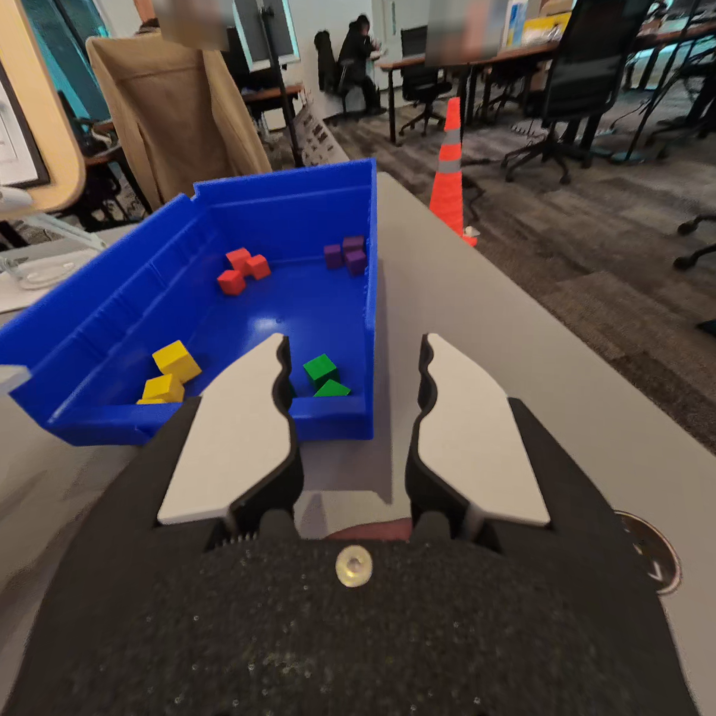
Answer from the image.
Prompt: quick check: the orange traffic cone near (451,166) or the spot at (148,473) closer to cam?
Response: the spot at (148,473)

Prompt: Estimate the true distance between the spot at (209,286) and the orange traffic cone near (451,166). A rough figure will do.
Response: approx. 157 centimetres

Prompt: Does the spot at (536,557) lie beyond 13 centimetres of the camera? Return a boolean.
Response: false

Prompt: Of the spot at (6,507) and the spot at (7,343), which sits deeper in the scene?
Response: the spot at (6,507)

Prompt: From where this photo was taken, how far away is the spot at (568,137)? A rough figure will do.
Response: approx. 253 centimetres

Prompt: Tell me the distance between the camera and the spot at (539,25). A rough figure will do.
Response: approx. 194 centimetres

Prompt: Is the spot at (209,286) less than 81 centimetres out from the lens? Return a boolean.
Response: true

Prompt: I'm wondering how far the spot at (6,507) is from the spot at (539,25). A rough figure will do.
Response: approx. 317 centimetres

